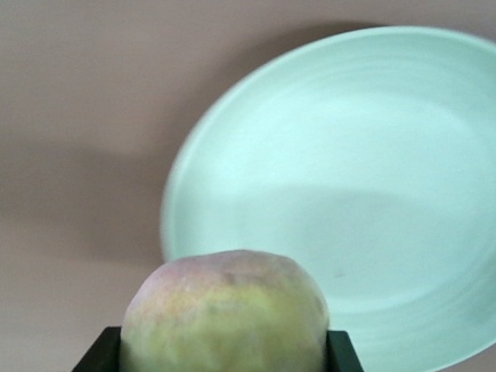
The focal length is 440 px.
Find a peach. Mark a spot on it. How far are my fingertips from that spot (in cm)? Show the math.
Where the fingertips would meet: at (229, 347), depth ≈ 16.4 cm
Peach: at (224, 330), depth ≈ 12.0 cm
Forward = object depth − fingertip depth = 12.0 − 16.4 = -4.4 cm
Right of the fingertips ≈ 0.1 cm
Down from the fingertips ≈ -2.1 cm
Distance = √(forward² + right² + down²) = √((-4.4)² + 0.1² + (-2.1)²) = 4.9 cm
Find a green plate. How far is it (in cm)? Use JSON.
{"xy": [411, 161], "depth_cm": 24.0}
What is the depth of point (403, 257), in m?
0.27
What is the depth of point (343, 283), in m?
0.28
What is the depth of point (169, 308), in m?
0.13
